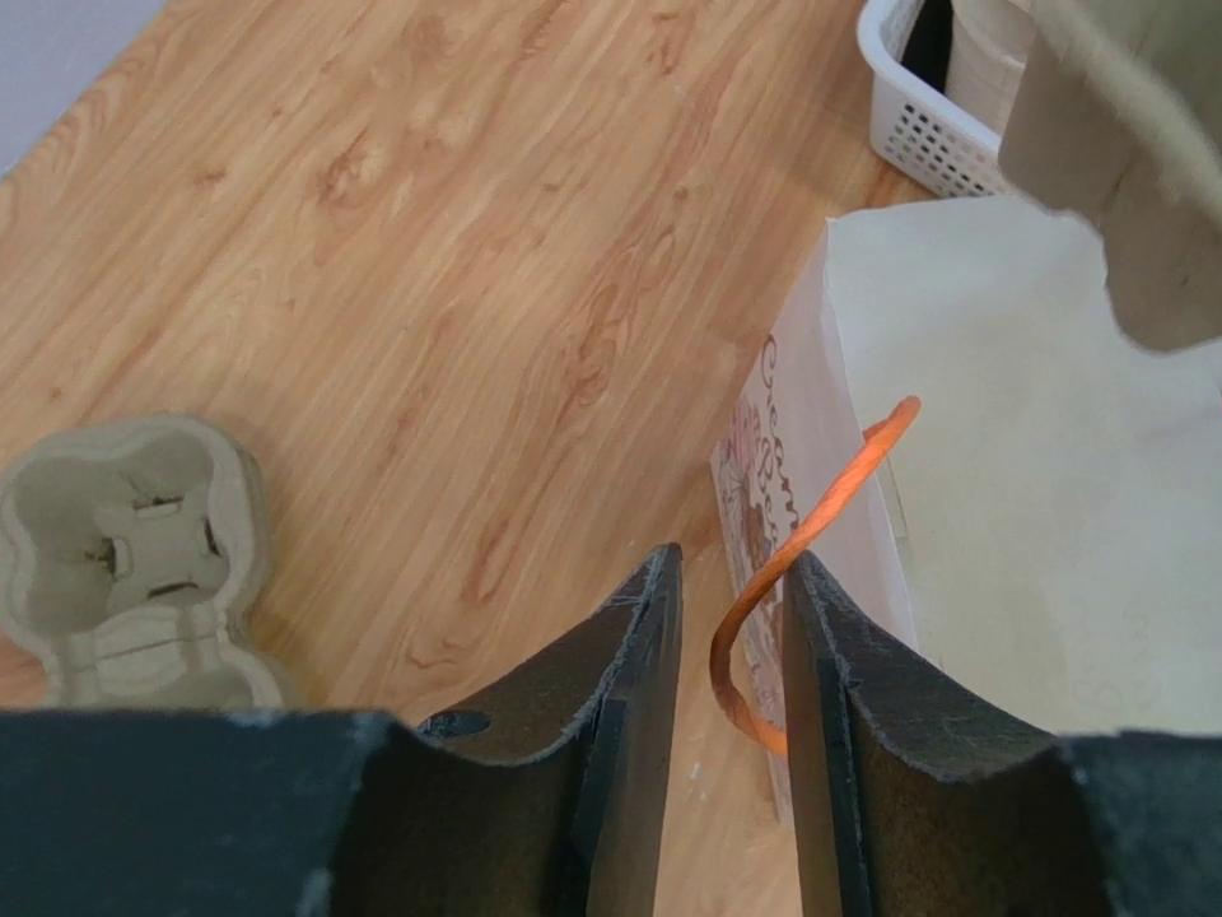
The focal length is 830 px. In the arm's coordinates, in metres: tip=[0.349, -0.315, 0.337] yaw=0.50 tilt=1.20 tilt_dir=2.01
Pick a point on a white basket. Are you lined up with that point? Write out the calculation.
White basket: at (929, 138)
Going straight down, the gripper lands at: (639, 686)
Gap right in the image: about 0.162 m
Gap up in the image: about 0.328 m
Image right, in the arm's axes = (cos(yaw), sin(yaw)) = (cos(0.50), sin(0.50)) = (0.878, 0.479)
Image up, in the arm's axes = (-sin(yaw), cos(yaw)) = (-0.479, 0.878)
Move = gap right * image right + gap up * image up = 0.162 * (0.878, 0.479) + 0.328 * (-0.479, 0.878) = (-0.015, 0.366) m
Goal = tip + move = (0.349, -0.315) + (-0.015, 0.366) = (0.334, 0.051) m
Length of the move = sqrt((-0.015)^2 + 0.366^2) = 0.366 m
Lined up (within 0.02 m)? 0.366 >= 0.02, so no
